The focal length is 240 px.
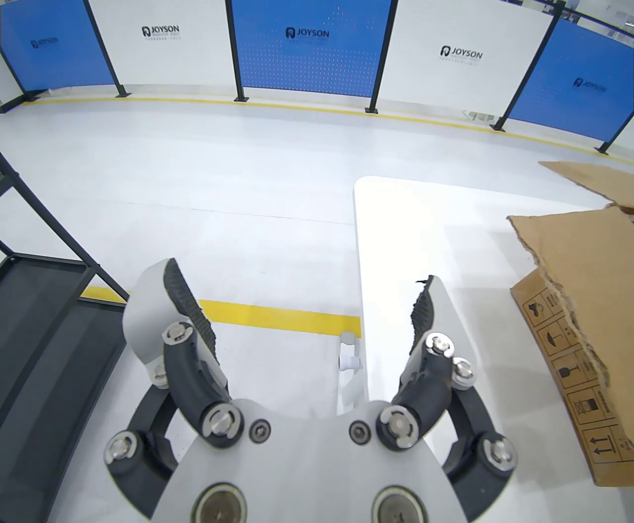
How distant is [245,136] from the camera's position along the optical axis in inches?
76.16

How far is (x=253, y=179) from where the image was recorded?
1594 mm

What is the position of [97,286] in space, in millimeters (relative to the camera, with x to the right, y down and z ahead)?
(-979, 90, 1061)

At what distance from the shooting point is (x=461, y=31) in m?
1.861

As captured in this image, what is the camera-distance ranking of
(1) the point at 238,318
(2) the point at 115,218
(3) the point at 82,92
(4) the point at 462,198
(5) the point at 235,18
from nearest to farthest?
(4) the point at 462,198 < (1) the point at 238,318 < (2) the point at 115,218 < (5) the point at 235,18 < (3) the point at 82,92

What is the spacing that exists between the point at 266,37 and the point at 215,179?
1585mm

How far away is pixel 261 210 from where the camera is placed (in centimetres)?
141.0

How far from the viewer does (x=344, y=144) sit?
1957mm

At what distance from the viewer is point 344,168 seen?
173.5 cm

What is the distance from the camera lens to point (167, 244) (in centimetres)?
122.0

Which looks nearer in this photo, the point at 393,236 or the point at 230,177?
the point at 393,236

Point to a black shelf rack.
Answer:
[45,317]

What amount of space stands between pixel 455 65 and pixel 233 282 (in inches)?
108.83

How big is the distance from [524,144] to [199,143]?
3105mm

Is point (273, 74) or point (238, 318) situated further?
point (273, 74)

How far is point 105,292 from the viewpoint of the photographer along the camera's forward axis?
3.396 feet

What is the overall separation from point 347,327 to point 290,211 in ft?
2.505

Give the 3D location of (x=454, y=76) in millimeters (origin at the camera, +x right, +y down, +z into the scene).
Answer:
(1401, -1815, 2121)
